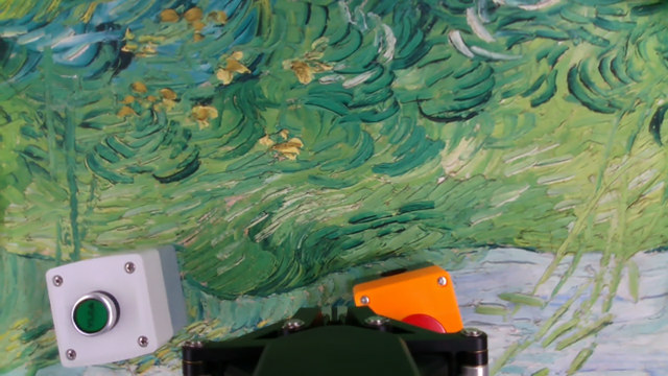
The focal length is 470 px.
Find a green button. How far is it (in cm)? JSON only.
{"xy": [91, 312], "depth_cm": 32.4}
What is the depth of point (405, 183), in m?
0.411
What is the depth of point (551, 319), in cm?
40.9
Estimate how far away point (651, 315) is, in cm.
40.8
